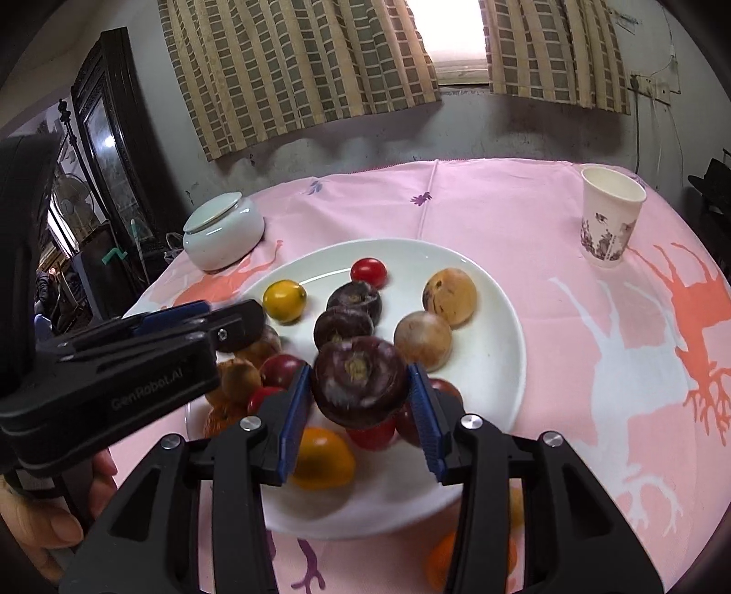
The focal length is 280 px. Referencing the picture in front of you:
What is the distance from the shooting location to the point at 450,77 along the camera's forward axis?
63.2cm

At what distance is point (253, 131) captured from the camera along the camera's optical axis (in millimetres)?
842

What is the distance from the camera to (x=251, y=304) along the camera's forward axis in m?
0.14

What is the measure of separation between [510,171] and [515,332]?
13.16 inches

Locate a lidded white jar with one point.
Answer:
[224, 233]

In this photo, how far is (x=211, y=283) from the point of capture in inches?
14.66

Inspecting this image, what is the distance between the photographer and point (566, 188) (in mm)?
302

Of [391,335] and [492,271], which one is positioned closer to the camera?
[391,335]

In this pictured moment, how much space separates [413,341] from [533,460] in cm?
11.9

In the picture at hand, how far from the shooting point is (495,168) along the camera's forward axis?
386 mm

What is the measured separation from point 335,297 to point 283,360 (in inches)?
2.89

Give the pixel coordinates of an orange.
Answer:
(441, 564)

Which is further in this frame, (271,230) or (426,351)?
(271,230)

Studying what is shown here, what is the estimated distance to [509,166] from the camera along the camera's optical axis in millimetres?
380

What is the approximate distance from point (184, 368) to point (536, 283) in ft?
0.84

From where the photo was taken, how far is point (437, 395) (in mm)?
92

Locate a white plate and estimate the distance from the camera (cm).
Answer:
(494, 366), 16.6 cm

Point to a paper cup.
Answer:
[610, 220]

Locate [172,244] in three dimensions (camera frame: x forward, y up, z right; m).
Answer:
(1.063, 0.247, -0.872)

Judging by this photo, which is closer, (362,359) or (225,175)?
(362,359)

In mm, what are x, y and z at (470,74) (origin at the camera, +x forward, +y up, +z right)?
(604, 682, 330)
